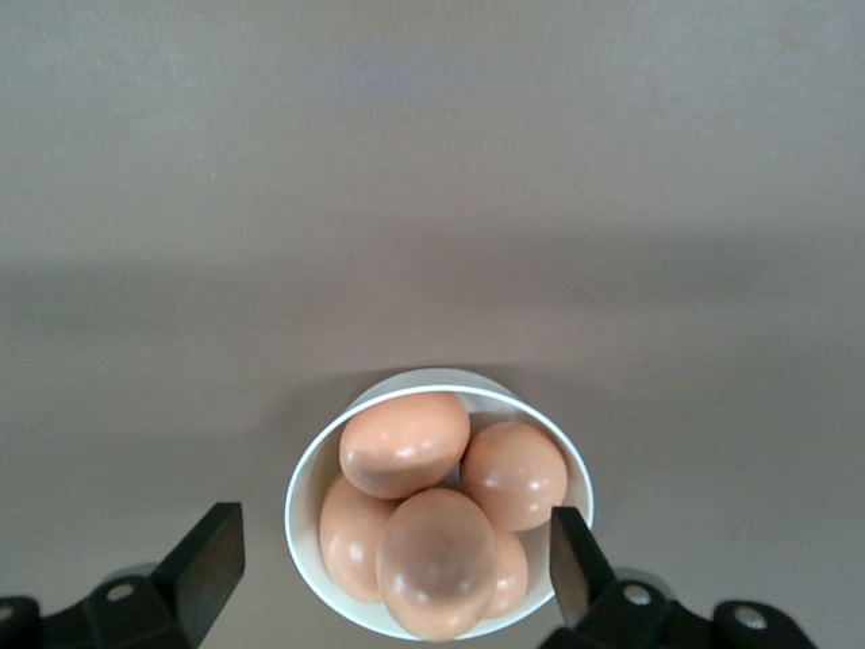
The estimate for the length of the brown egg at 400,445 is 5.4 centimeters.
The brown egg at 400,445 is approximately 3.7 centimeters in width.
